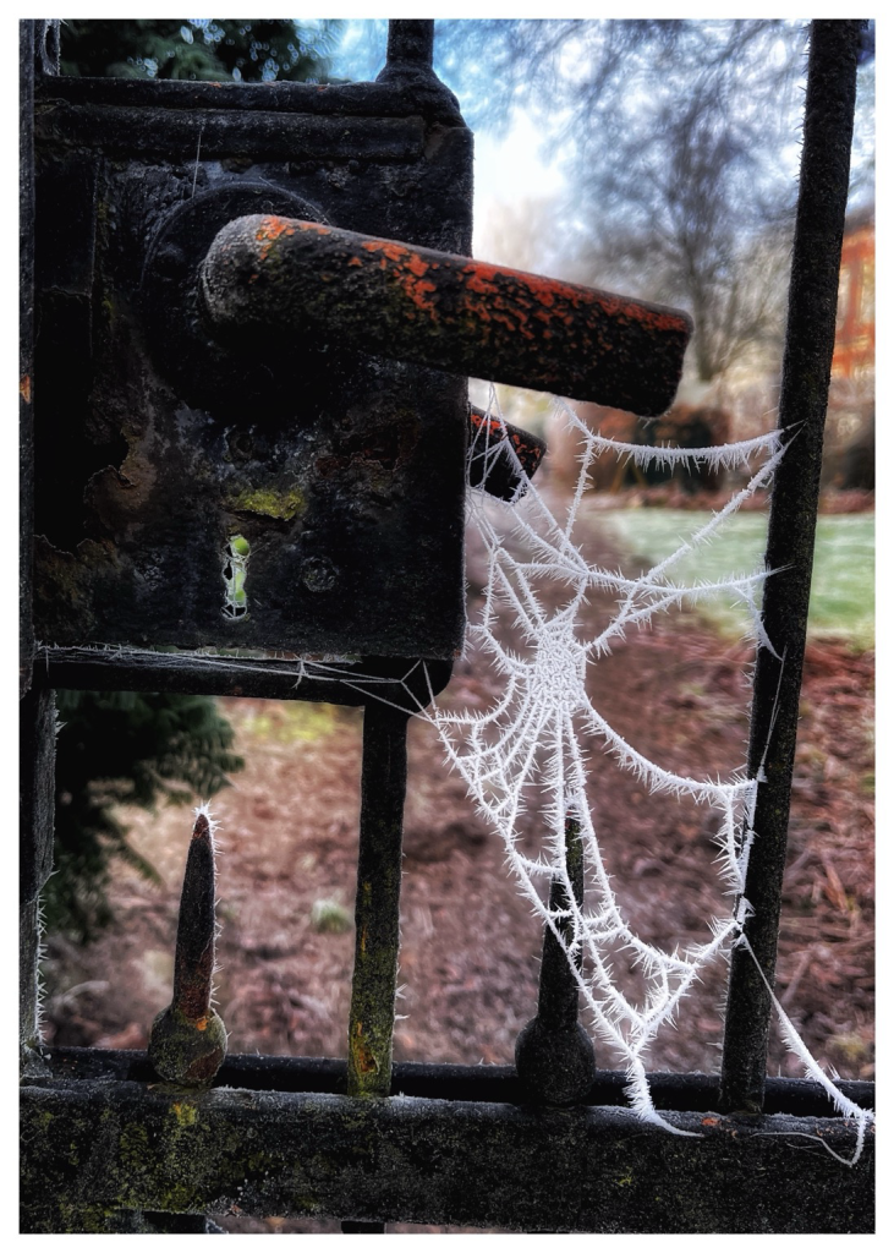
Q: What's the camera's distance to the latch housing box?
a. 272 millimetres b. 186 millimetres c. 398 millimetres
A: a
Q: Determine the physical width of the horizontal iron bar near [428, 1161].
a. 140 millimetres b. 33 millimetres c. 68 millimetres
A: b
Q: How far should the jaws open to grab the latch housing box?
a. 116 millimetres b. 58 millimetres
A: a
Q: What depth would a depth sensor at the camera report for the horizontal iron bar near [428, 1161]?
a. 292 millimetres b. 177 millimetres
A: a
